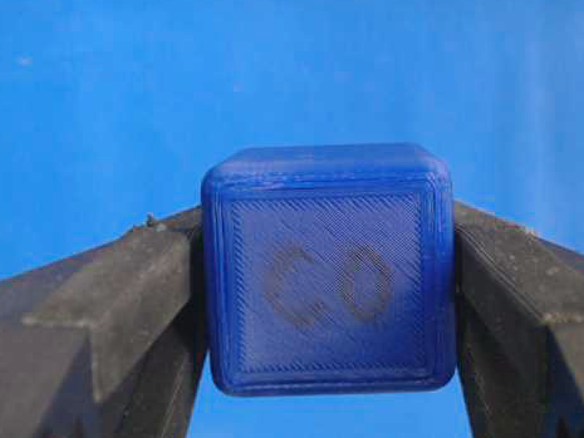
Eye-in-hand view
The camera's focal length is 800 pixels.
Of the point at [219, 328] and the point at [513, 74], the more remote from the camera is the point at [513, 74].
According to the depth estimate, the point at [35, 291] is 106 mm from the camera.
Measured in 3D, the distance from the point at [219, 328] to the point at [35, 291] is 33 mm.
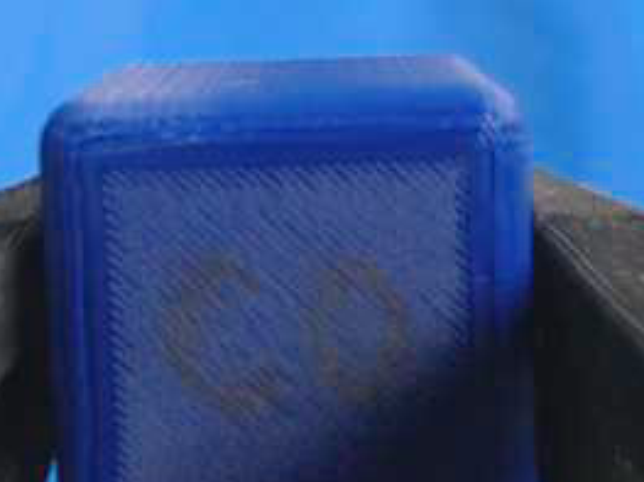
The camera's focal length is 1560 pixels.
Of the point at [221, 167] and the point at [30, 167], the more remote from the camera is the point at [30, 167].
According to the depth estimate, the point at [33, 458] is 147 mm from the camera.
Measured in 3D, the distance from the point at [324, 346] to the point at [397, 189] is 16 mm.
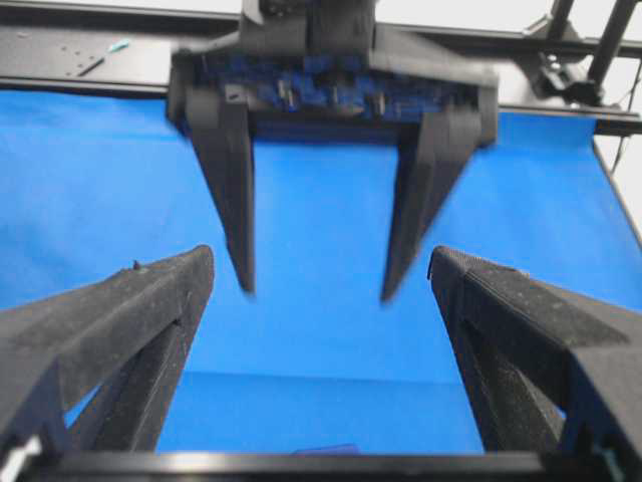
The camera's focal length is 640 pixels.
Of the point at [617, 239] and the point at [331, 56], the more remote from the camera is the point at [617, 239].
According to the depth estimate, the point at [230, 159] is 221 mm from the camera.
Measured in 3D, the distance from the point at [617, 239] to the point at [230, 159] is 459 mm.
